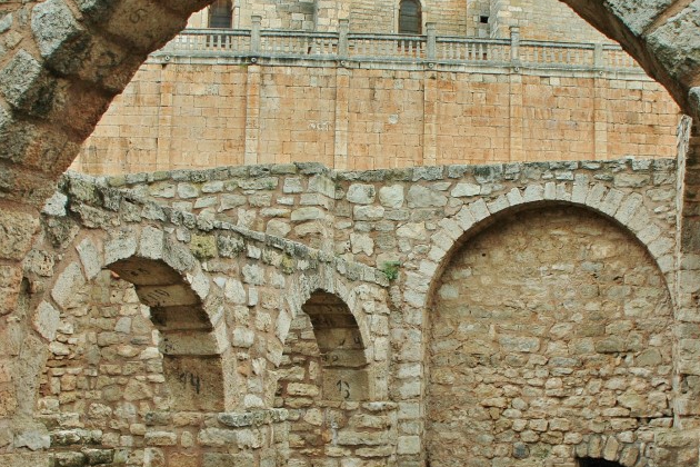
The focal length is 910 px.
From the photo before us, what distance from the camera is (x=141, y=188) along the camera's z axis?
32.2 ft

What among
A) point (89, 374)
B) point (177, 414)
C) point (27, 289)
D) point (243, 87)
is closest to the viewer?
point (27, 289)

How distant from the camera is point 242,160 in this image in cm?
2228

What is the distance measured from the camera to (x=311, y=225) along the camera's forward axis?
31.5 ft

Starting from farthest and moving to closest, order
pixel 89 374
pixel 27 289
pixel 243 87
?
pixel 243 87, pixel 89 374, pixel 27 289

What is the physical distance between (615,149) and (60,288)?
1933cm

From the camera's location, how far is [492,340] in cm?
986

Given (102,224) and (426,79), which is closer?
(102,224)

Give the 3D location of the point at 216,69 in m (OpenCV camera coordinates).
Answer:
(-3.27, -4.00, 22.63)

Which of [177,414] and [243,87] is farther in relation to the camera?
[243,87]

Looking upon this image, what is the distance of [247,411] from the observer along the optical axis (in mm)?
6903

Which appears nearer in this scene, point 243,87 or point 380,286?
point 380,286

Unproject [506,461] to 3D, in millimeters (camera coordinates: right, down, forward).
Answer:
(1682, 2461, 9662)

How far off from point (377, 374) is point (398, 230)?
1.59 meters

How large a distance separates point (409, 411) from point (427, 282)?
1.38m

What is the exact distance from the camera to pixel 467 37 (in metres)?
25.4

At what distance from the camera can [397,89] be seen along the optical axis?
75.1ft

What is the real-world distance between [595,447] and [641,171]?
2909 millimetres

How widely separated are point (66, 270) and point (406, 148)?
58.7ft

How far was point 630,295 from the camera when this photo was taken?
946 cm

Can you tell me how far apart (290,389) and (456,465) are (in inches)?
78.8

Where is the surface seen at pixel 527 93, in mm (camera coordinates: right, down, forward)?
(4469, -3508, 22950)

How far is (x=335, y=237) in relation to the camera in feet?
32.5
